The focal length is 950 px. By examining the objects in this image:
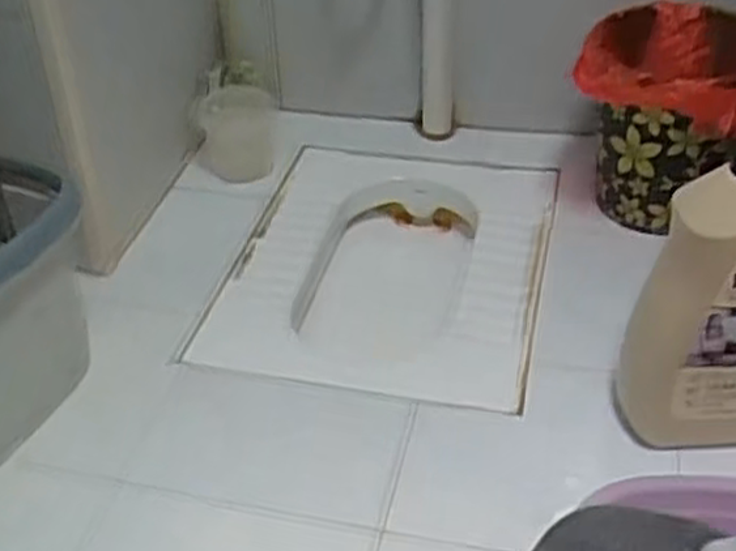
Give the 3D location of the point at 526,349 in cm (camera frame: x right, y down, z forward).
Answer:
(19.7, 9.2, 119.1)

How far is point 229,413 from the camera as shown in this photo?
1.203m

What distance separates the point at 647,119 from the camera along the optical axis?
1.237 m

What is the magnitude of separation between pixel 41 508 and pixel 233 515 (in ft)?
0.660

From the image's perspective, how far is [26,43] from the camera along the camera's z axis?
114.9 cm

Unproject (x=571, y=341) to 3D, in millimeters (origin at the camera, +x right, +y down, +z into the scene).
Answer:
(257, 84, 1207)

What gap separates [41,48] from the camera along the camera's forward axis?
1.156m

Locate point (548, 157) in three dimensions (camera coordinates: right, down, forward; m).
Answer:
(0.287, -0.188, 1.526)

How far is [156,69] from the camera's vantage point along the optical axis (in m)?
1.429

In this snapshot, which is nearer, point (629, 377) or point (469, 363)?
point (629, 377)

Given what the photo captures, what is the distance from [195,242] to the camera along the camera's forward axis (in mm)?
1335

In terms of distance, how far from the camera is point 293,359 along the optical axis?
1215 mm

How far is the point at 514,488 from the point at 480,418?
0.114m

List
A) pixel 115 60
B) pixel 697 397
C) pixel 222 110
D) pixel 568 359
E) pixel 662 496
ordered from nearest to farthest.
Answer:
1. pixel 662 496
2. pixel 697 397
3. pixel 568 359
4. pixel 115 60
5. pixel 222 110

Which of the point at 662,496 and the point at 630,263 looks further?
the point at 630,263

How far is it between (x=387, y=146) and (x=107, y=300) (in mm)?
532

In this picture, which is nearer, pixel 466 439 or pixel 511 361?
pixel 466 439

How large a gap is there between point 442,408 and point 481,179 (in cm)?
49.1

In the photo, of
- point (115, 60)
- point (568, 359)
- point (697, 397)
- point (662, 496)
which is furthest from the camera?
point (115, 60)

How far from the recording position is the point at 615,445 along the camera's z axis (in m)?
1.094

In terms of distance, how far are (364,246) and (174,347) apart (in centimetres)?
44.9

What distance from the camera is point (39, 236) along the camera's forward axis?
1.019m

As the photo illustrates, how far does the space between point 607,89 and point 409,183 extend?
1.337 ft
